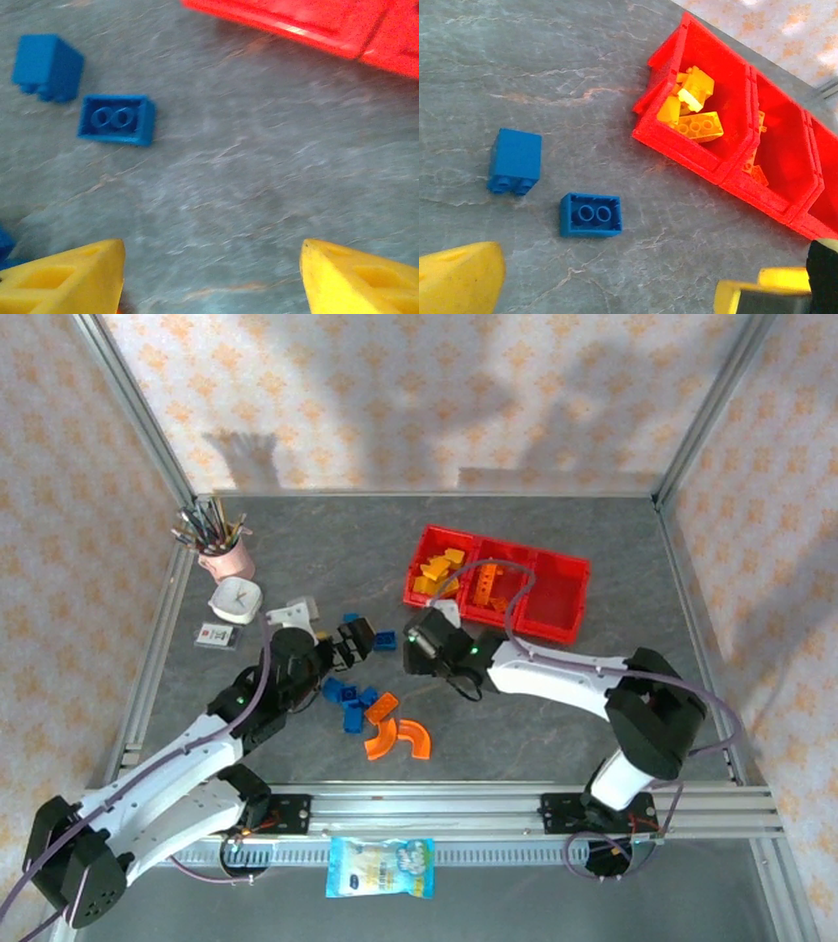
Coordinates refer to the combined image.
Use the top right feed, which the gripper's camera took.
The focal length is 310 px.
| the upturned blue brick located at (589,215) lateral displacement from the jaws (cm; use signs: + is left) | +5.3 |
| the blue block located at (516,161) sideways distance from gripper (cm; count left as positive) | +10.2 |
| the tray located at (677,148) lateral offset from the jaws (cm; use signs: + is left) | -2.5 |
| camera depth of the upturned blue brick located at (589,215) (cm) | 25.7 |
| jaw tips to the tray located at (677,148) forward along the gripper's pointing direction (cm) | 22.6 |
